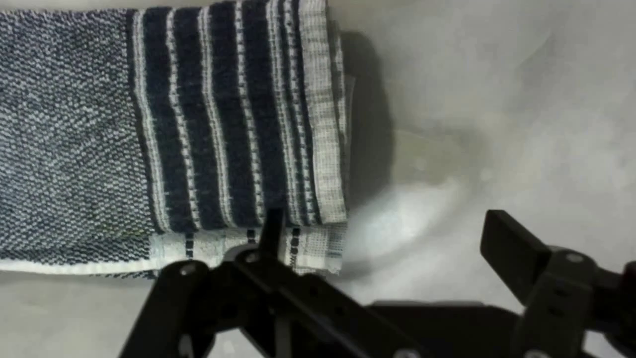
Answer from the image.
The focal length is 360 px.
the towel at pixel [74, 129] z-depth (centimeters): 20.6
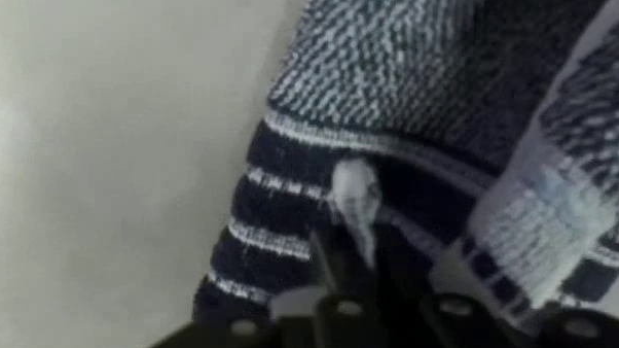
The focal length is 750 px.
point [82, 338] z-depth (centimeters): 28.6
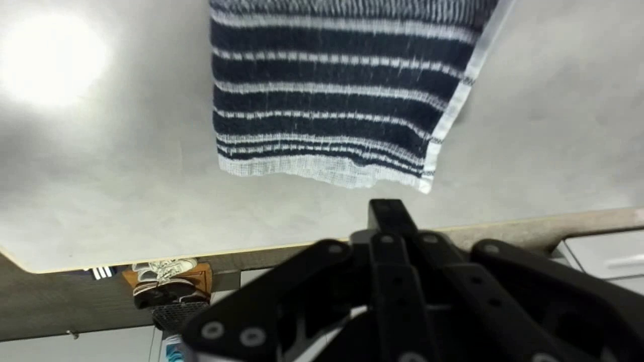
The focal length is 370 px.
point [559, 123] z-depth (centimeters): 29.2
